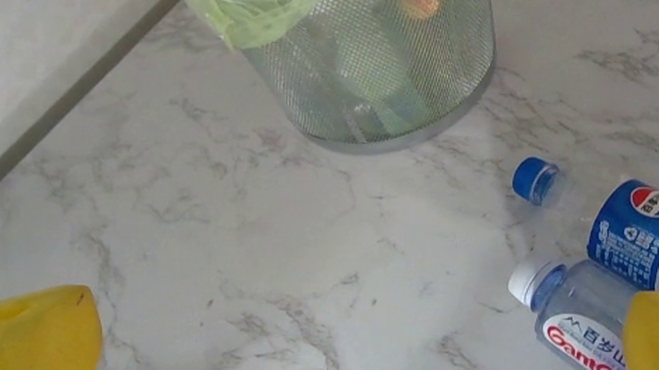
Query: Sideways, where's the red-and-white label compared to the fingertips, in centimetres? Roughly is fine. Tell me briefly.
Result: 11 cm to the right or so.
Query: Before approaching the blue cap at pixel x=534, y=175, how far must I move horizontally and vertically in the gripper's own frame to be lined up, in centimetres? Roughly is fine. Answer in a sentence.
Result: The sideways and vertical offset from the gripper's axis to the blue cap at pixel x=534, y=175 is 12 cm to the right and 13 cm down.
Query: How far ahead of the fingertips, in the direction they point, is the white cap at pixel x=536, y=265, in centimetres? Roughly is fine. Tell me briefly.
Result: Roughly 19 cm ahead of the tips.
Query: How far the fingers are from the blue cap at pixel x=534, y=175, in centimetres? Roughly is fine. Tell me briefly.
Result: roughly 31 cm
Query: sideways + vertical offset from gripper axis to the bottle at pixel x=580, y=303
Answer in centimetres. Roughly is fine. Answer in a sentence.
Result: To line the gripper up with the bottle at pixel x=580, y=303 in its own frame, it should move 12 cm to the right and 15 cm down.
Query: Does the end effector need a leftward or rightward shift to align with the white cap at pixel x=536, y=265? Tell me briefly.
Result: The white cap at pixel x=536, y=265? right.
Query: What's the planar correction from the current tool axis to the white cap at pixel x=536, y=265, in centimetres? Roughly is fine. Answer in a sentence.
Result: Go 10 cm to the right and 15 cm down.
